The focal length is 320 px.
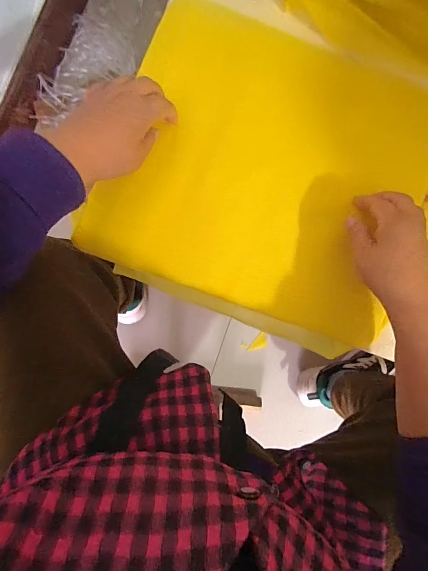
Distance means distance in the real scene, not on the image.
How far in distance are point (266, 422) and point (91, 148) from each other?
709 millimetres

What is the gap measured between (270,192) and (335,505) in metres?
0.350

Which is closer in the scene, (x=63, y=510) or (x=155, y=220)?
(x=63, y=510)

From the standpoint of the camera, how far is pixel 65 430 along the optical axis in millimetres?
300

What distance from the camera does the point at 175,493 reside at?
0.202 m

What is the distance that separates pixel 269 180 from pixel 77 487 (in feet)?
1.091

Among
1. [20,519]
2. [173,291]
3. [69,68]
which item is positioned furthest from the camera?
[69,68]

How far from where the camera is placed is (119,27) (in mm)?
802

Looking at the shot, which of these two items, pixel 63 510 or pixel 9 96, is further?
pixel 9 96

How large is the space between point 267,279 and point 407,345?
15.1 centimetres

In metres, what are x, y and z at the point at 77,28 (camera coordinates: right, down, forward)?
(-0.335, -0.631, 0.788)

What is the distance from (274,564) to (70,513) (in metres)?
0.117

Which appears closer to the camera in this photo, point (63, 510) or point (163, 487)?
point (63, 510)

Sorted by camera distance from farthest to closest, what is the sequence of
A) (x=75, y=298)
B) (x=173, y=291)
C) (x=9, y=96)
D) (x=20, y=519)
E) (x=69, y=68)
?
(x=69, y=68) > (x=9, y=96) > (x=173, y=291) > (x=75, y=298) > (x=20, y=519)

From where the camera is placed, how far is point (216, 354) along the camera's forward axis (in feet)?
2.573

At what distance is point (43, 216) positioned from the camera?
0.283m

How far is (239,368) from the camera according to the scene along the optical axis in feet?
2.594

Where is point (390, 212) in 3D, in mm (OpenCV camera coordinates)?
(175, -72, 319)

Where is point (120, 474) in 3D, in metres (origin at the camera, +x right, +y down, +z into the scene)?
(-0.061, 0.124, 0.213)

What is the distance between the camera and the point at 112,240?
353 mm

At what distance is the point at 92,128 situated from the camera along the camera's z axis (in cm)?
28.0

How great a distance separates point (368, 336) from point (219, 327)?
0.442 metres

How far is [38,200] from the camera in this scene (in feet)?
0.909
